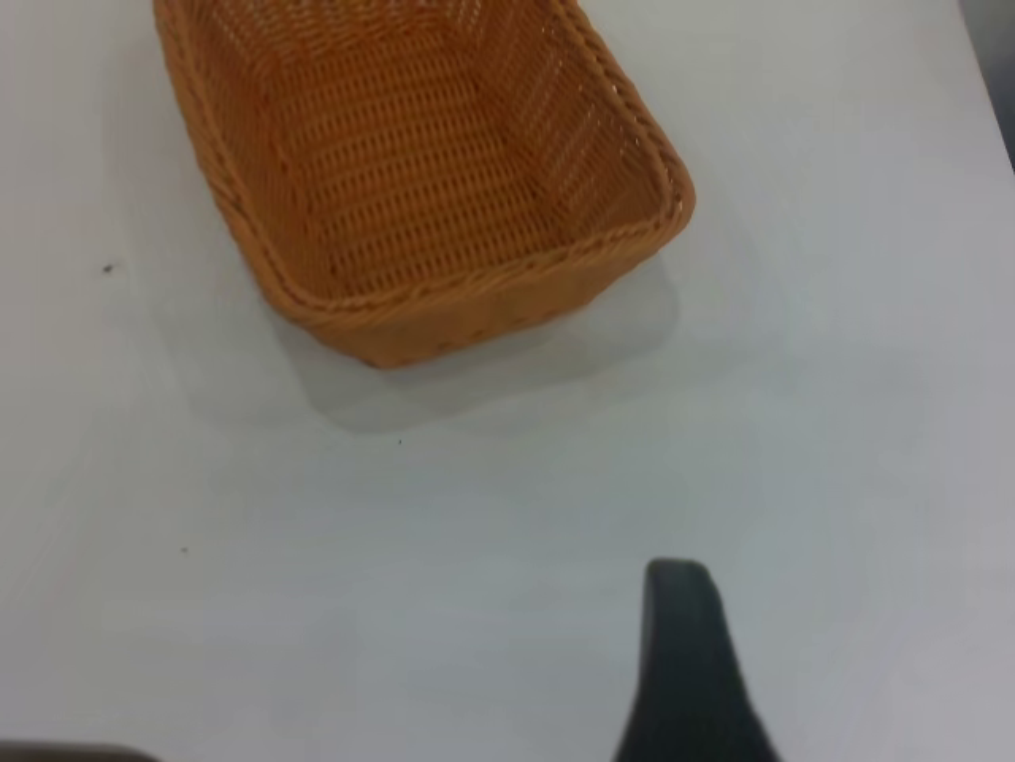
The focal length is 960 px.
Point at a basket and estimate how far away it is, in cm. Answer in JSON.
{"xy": [435, 173], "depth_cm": 54.2}
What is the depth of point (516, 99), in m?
0.56
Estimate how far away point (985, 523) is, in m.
0.45
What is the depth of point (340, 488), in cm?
45.2
